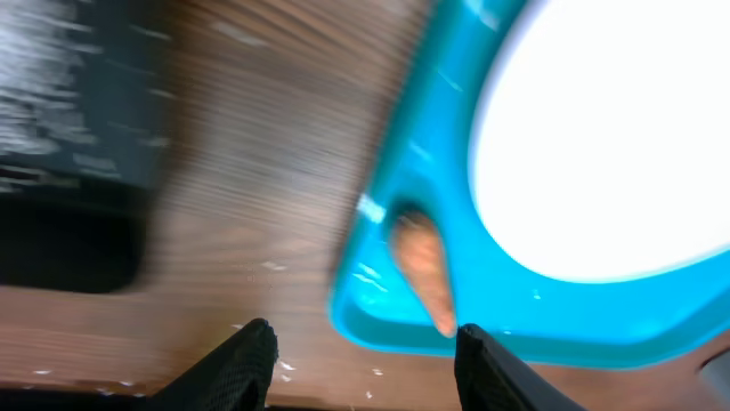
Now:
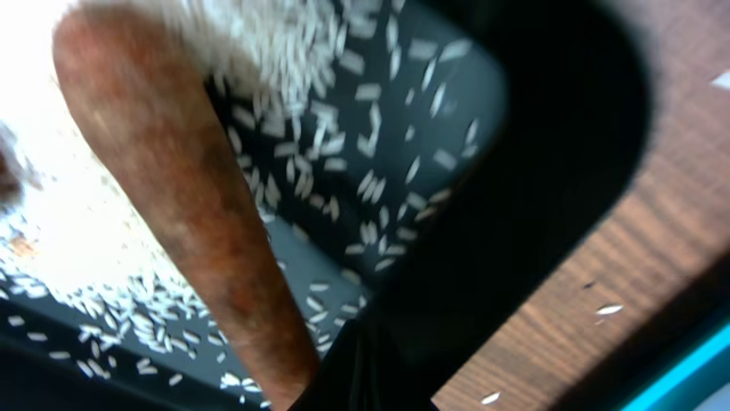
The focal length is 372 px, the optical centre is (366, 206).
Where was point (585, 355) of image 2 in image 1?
[387, 58]
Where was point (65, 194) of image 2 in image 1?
out of view
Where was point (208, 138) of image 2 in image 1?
moved
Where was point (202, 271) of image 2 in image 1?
moved
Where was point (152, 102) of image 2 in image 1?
moved
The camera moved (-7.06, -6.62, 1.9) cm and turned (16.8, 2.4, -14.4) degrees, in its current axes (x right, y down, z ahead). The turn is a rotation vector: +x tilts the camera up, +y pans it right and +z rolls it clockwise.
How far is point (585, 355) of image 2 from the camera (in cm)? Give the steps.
Same point in image 1: (387, 58)
Lens distortion: small
Corrected for the turn = (387, 58) rotated by (-16.8, -2.4, 14.4) degrees = (391, 180)
Shift in x = 391 - 585 = -194 px
Pixels from centre = 391 - 366 = 25 px
Depth = (focal length × move right - pixels from centre × move ahead) / shift = (372 × (-7.06) - 25 × 1.9) / (-194) = (-2626.32 - 47.5) / (-194) = -2673.82 / (-194) = 13.8 cm
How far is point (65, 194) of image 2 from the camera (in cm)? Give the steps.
Same point in image 1: out of view, so can't triangulate
Depth ≈ 10.6 cm
